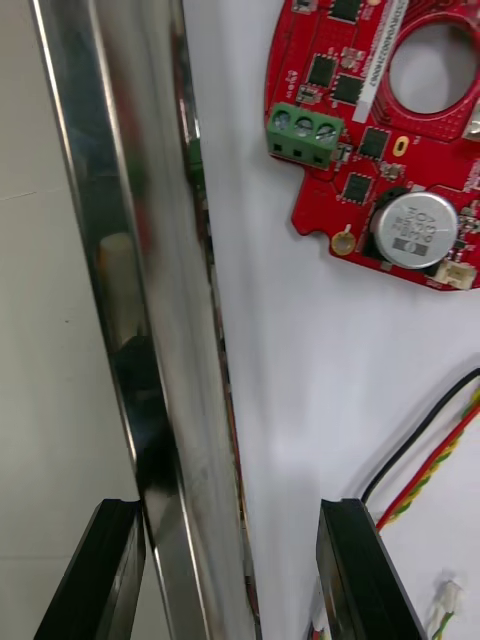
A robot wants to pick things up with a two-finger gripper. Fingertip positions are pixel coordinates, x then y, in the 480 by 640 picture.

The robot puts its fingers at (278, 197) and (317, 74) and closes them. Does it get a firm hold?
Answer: Yes

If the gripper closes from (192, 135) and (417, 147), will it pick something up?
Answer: No

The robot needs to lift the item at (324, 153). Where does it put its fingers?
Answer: [[281, 207], [329, 68]]

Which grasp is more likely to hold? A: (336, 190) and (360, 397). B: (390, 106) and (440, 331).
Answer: B

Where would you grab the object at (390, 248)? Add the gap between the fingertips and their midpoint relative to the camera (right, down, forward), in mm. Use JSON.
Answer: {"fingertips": [[381, 304], [427, 142]], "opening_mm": 38, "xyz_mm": [40, -22, 92]}

